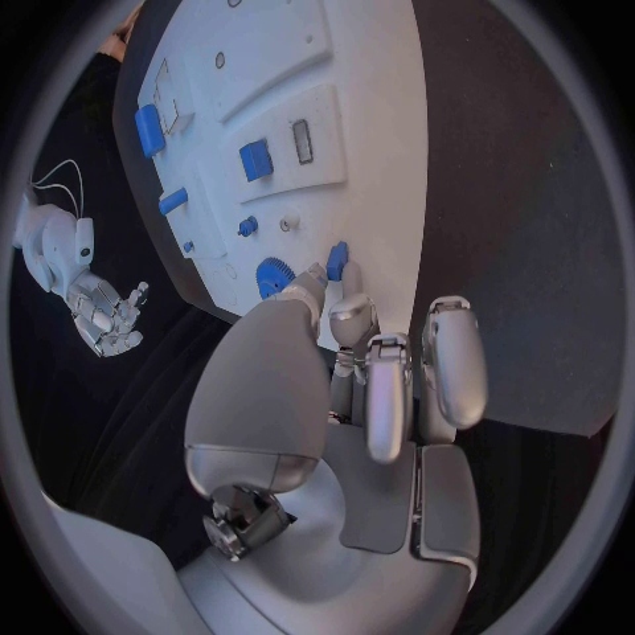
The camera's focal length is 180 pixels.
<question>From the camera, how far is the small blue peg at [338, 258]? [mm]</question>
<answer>About 135 mm</answer>
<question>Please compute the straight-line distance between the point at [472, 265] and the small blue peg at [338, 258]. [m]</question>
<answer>About 0.10 m</answer>
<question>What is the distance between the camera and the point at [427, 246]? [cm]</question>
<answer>About 11 cm</answer>
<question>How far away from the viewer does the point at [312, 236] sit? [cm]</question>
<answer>About 16 cm</answer>
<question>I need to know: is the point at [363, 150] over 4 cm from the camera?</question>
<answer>Yes</answer>
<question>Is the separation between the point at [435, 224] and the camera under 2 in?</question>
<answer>No</answer>
